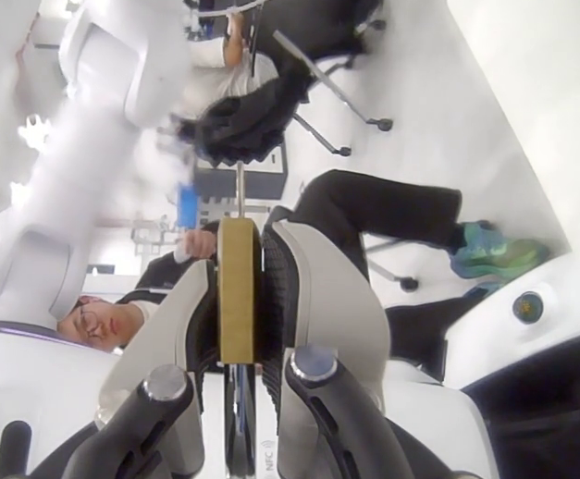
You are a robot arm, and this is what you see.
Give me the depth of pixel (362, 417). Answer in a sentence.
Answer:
It's about 7.5 centimeters away.
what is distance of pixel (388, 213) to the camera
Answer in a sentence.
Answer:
I'd estimate 115.7 centimeters.
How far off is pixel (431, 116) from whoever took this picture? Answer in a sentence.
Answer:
That's 171.7 centimeters.
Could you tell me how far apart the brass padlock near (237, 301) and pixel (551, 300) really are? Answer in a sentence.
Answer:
I get 66.7 centimeters.
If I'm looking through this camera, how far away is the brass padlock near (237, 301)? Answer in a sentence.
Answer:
I'd say 9.8 centimeters.
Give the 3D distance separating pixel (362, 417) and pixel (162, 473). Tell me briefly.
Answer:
Straight line: 3.8 centimeters.
